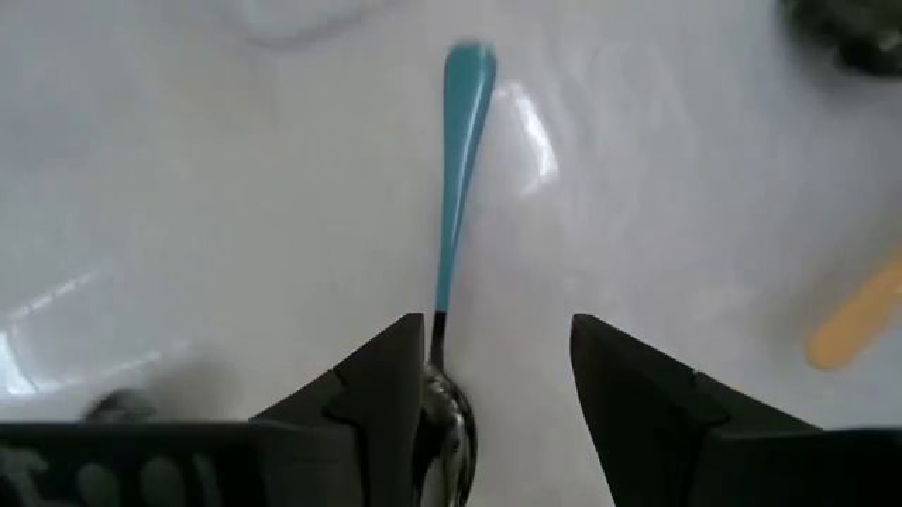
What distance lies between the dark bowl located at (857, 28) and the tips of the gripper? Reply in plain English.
Around 193 millimeters to the dark bowl located at (857, 28).
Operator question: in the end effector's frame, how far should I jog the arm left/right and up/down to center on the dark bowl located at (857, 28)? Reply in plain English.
The alignment correction needed for the dark bowl located at (857, 28) in the gripper's frame is 145 millimeters to the right and 76 millimeters up.
